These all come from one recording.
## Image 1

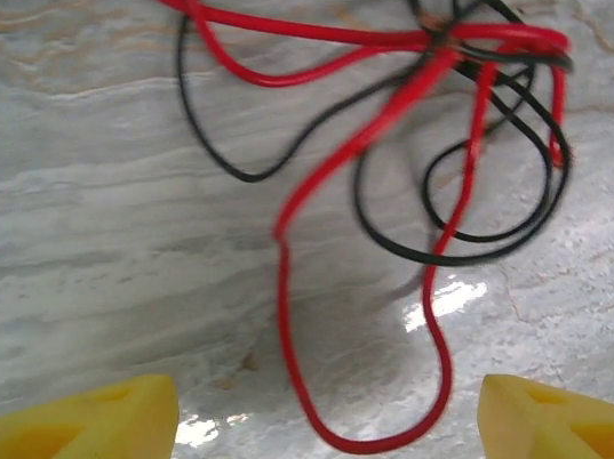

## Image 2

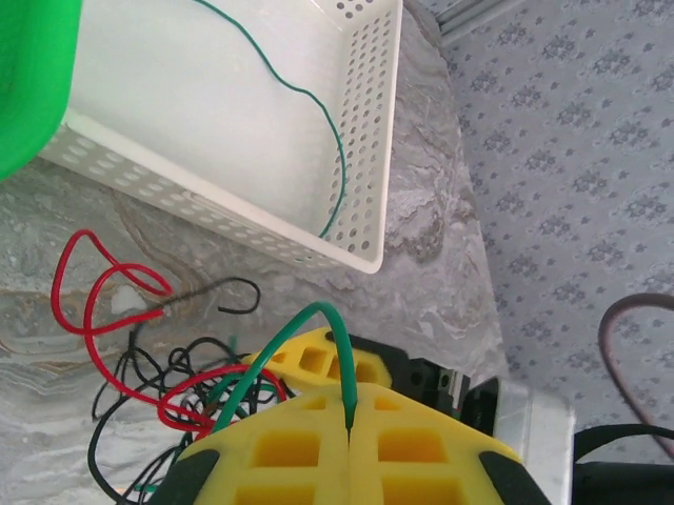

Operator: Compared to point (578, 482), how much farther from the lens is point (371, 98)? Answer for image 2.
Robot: Around 23.3 cm, I think.
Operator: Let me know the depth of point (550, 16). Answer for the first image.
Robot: Roughly 11.6 cm from the viewpoint.
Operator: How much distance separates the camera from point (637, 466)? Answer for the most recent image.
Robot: 17.5 cm from the camera.
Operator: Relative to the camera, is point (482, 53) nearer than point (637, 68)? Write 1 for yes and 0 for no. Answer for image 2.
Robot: 0
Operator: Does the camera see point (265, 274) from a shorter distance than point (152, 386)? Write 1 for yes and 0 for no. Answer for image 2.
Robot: 0
